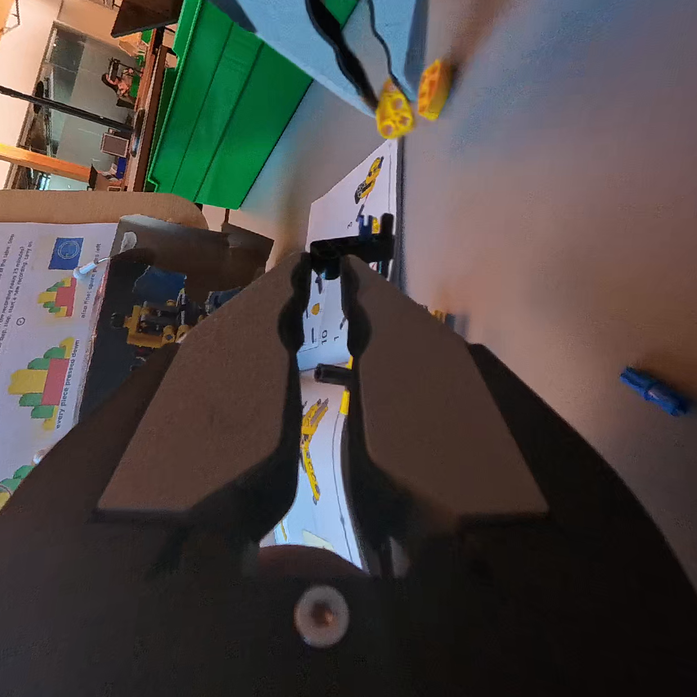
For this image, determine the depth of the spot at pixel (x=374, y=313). approx. 10.4 cm
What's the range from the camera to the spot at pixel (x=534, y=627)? approx. 5.4 cm
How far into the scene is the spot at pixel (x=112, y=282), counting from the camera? approx. 26.3 cm
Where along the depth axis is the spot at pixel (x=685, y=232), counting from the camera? approx. 11.5 cm
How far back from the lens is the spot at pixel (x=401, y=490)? approx. 7.0 cm
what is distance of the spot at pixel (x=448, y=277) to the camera approx. 18.7 cm
